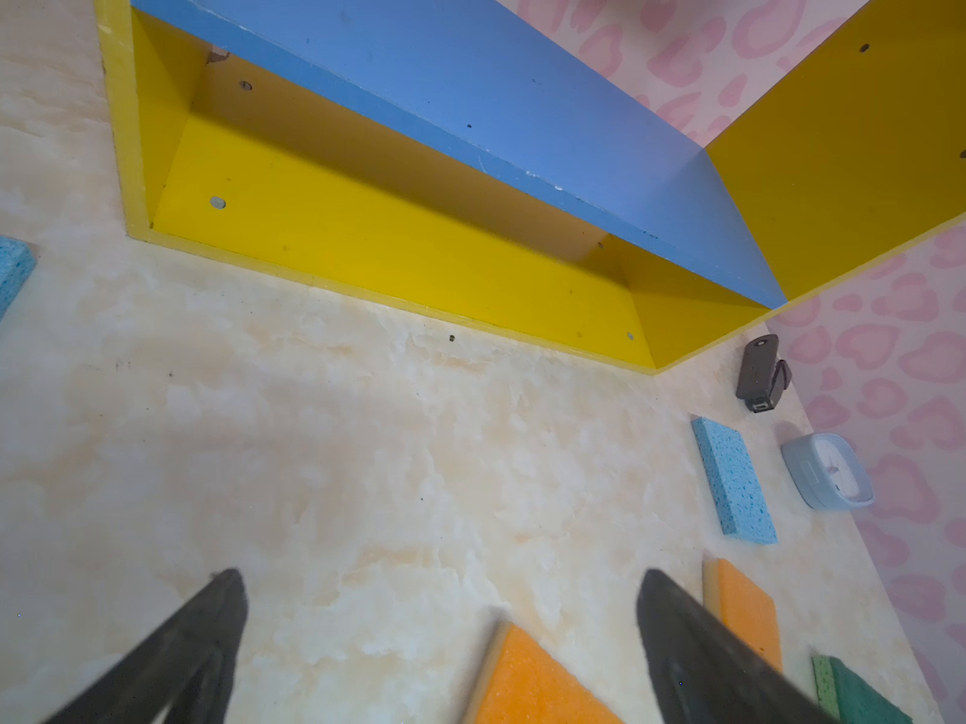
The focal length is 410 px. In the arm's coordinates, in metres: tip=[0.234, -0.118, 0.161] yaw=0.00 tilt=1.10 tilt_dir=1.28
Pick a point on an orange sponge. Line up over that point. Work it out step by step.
Orange sponge: at (527, 689)
Where the gripper would land: (285, 617)
Error right in the picture ≈ 0.136 m
Error up in the picture ≈ -0.033 m
Picture right, in the arm's axes = (cos(yaw), sin(yaw)) = (cos(0.00), sin(0.00)) = (1.000, 0.000)
Picture up, in the arm's axes = (-sin(yaw), cos(yaw)) = (0.000, 1.000)
Move = error right × picture right + error up × picture up = 0.136 × (1.000, 0.000) + (-0.033) × (0.000, 1.000) = (0.136, -0.033) m
Target = tip + move = (0.234, -0.118) + (0.136, -0.033) = (0.370, -0.151) m
Length of the move = √(0.136² + (-0.033)²) = 0.140 m
Lined up to begin with (within 0.02 m)? 0.140 ≥ 0.02, so no
